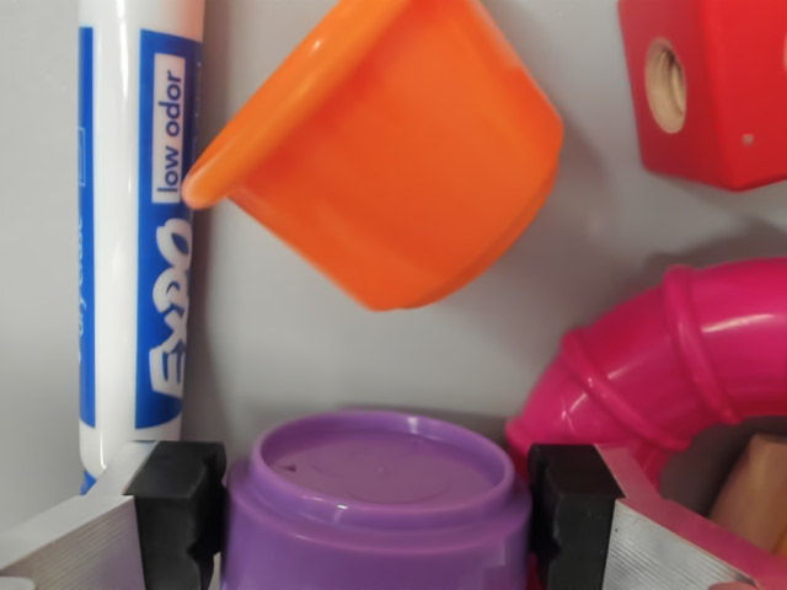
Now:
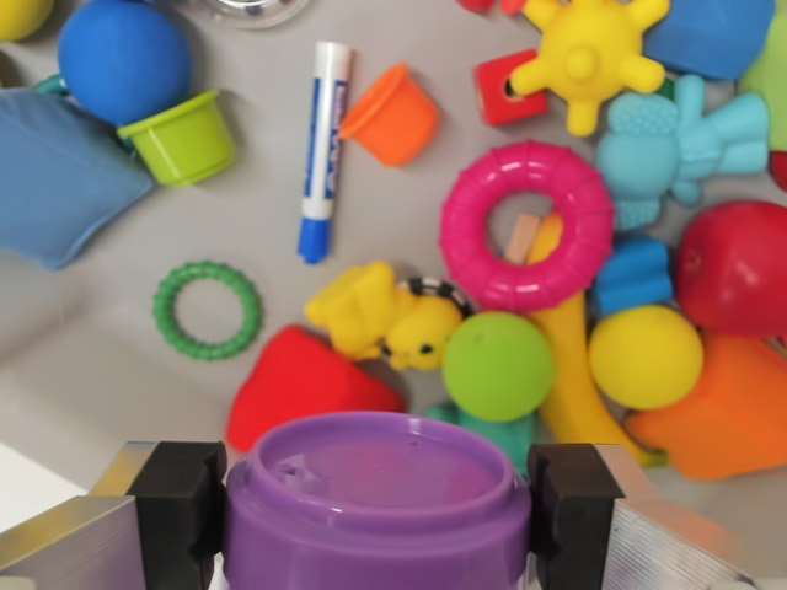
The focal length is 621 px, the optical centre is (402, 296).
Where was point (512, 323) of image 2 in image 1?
out of view
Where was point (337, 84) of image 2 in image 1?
[156, 47]
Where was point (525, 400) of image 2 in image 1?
out of view
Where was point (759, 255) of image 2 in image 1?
out of view
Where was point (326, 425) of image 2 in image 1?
moved
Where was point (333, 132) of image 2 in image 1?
[156, 217]
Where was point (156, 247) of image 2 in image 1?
out of view
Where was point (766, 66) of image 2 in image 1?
out of view
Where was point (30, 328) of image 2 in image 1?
out of view
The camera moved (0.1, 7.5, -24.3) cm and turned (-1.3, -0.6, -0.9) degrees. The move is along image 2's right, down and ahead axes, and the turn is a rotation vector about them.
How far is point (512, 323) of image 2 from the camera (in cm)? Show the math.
In image 1: out of view, so can't triangulate
Depth ≈ 33.1 cm
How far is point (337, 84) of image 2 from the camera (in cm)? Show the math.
In image 1: (156, 47)
Lens distortion: small
Corrected for the turn = (156, 47) rotated by (1.3, 0.6, 0.9) degrees = (165, 28)
Parallax in x = 165 − 337 = -172 px
Pixels from centre = 165 − 402 = -237 px
Depth = (focal length × move right − pixels from centre × move ahead) / parallax = (621 × 0.1 − (-237) × (-24.3)) / (-172) = (62.1 − 5759.1) / (-172) = -5697 / (-172) = 33.1 cm
